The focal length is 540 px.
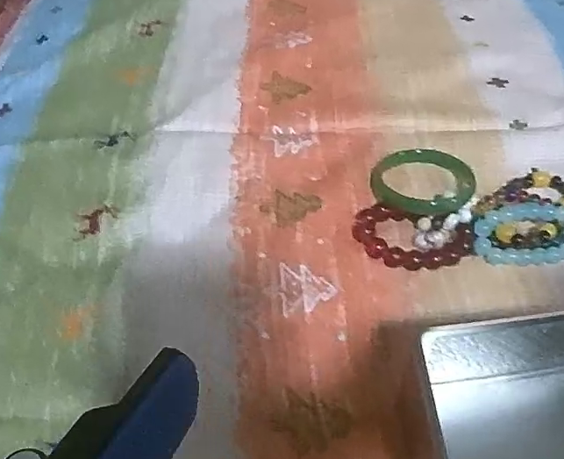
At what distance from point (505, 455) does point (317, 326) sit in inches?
5.06

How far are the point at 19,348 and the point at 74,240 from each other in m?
0.09

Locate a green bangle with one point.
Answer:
[424,178]

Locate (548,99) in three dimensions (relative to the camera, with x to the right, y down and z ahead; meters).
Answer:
(0.236, -0.118, 0.432)

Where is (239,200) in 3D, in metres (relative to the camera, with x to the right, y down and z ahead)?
(-0.029, -0.019, 0.369)

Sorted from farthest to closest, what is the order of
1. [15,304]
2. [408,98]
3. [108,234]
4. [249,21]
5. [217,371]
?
[249,21], [408,98], [108,234], [15,304], [217,371]

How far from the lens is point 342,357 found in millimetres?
296

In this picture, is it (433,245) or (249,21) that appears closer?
(433,245)

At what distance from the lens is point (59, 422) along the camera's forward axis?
0.28 m

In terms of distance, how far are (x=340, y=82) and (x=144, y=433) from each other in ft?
1.30

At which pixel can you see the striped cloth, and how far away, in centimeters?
(146, 152), 40.1 centimeters

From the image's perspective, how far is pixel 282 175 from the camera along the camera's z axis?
0.38 meters

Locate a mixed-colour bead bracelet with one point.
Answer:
(531, 187)

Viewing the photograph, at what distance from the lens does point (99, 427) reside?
0.293 ft

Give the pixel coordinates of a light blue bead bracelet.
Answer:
(529, 235)

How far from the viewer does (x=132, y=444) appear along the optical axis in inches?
3.59

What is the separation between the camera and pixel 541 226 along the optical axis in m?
0.35

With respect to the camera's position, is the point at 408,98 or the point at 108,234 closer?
the point at 108,234

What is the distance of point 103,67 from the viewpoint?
0.47 metres

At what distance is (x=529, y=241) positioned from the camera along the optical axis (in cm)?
34.1

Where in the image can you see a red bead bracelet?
(400, 235)
